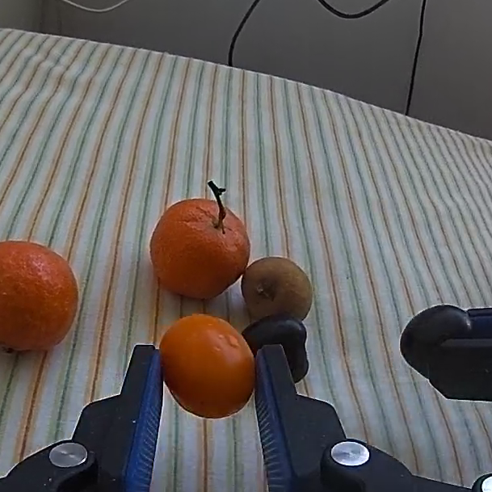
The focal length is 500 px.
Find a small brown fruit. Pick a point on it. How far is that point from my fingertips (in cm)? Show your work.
Where the fingertips would meet: pixel (208, 358), depth ~ 13.1 cm
Small brown fruit: pixel (274, 283), depth ~ 17.6 cm
Ahead = object depth - fingertip depth = 17.6 - 13.1 = 4.5 cm
Right of the fingertips ~ 2.3 cm
Down from the fingertips ~ -1.5 cm
Distance = sqrt(ahead**2 + right**2 + down**2) = sqrt(4.5**2 + 2.3**2 + (-1.5)**2) = 5.3 cm
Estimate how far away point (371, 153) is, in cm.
28.3
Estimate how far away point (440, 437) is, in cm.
15.8
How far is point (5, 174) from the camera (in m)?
0.212
